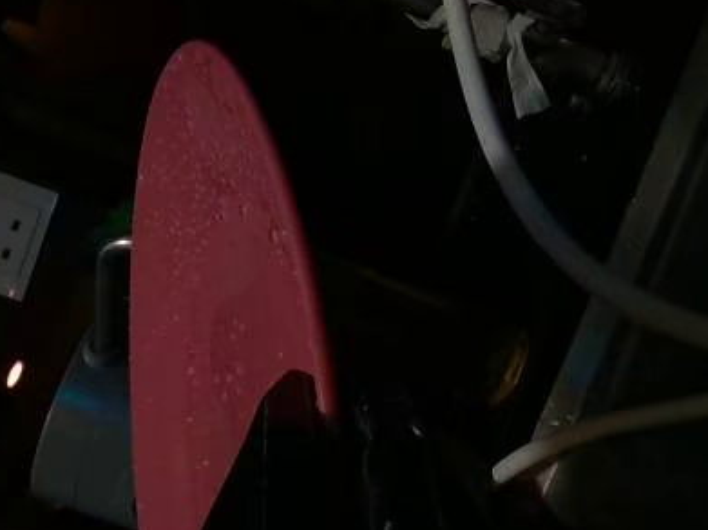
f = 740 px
Q: Estimate the distance from the camera to the spot at (665, 440). Roughly is fine.
A: It's 39 cm away.
Q: Estimate the distance from the camera to the spot at (658, 516). Roughly is fine.
A: It's 38 cm away.
Q: Estimate the distance from the camera to the spot at (71, 491). Roughly is fine.
A: It's 38 cm away.
